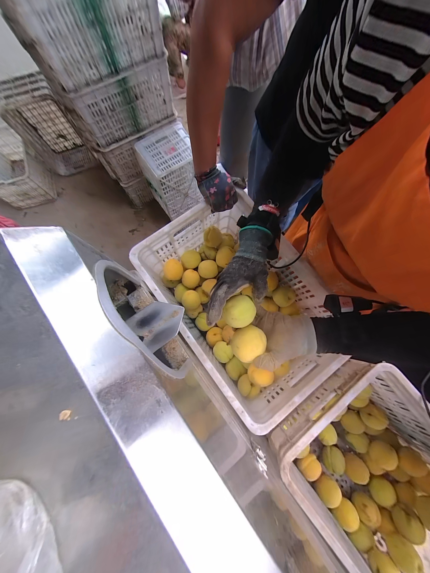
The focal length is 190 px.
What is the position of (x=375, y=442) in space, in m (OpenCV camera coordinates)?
(0.503, 0.489, 0.591)

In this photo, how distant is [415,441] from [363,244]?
2.183 ft

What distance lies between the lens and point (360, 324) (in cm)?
32.6

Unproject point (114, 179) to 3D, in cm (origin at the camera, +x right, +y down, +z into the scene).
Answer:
(-92.8, -98.9, 173.3)

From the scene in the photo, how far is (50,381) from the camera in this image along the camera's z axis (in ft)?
0.497

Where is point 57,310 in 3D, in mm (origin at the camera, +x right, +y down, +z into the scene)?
(-144, 22, 172)

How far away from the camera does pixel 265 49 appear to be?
0.758 meters

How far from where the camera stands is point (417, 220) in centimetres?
16.8

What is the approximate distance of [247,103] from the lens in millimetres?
1098

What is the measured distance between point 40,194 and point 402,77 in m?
2.239

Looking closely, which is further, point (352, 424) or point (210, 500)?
point (352, 424)

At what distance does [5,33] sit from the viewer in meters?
1.475

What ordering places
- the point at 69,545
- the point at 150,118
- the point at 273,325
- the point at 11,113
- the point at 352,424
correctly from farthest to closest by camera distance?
the point at 11,113 > the point at 150,118 > the point at 352,424 > the point at 273,325 > the point at 69,545

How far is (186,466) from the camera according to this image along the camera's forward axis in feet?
0.536

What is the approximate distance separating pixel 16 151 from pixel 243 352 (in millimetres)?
2688

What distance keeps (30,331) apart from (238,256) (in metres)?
0.285

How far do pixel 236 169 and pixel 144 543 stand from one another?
1962mm

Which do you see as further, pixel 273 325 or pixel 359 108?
pixel 273 325

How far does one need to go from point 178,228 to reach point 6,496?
0.495 m

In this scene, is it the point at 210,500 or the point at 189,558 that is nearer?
the point at 189,558

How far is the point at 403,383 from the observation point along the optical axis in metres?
0.441

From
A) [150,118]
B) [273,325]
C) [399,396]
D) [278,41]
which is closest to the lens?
[273,325]

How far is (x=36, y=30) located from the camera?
2.262ft
